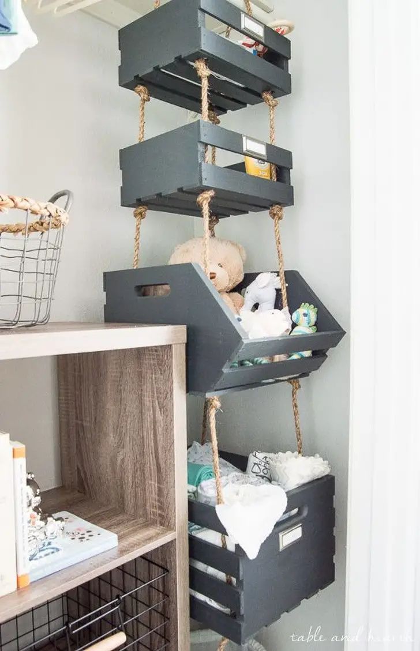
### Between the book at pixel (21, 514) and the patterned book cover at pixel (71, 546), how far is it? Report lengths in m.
0.135 meters

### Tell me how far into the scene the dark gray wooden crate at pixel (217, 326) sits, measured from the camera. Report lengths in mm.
1262 millimeters

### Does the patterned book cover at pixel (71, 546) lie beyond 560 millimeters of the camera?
Yes

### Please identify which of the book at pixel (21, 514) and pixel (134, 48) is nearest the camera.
The book at pixel (21, 514)

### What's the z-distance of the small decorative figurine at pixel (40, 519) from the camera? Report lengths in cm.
121.6 centimeters

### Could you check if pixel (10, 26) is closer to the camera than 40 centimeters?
No

